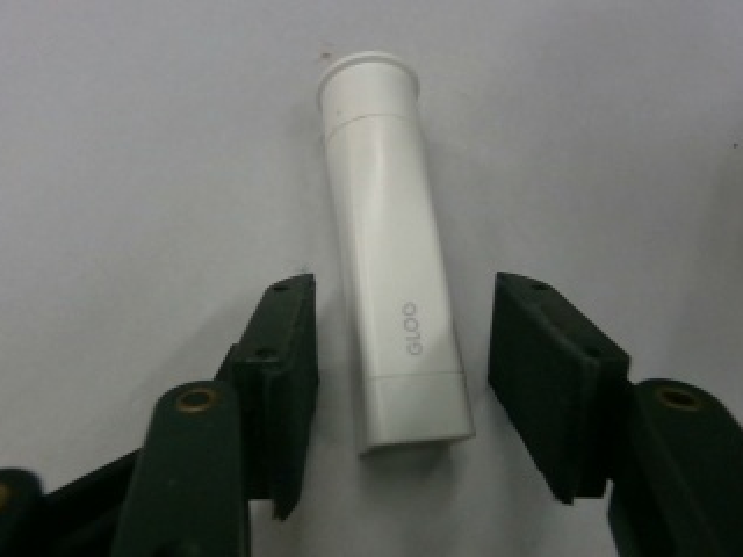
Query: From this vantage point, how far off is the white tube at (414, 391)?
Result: The depth is 9.2 cm.
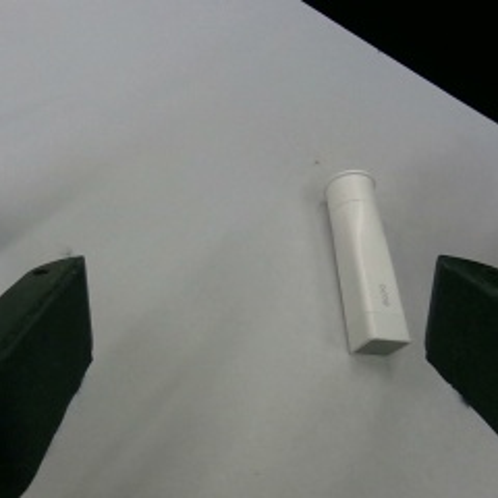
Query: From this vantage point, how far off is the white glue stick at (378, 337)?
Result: The depth is 18.3 cm.
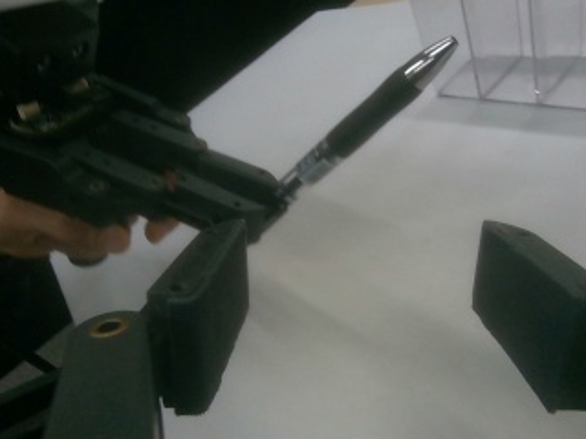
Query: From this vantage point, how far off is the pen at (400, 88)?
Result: The depth is 13.0 cm.
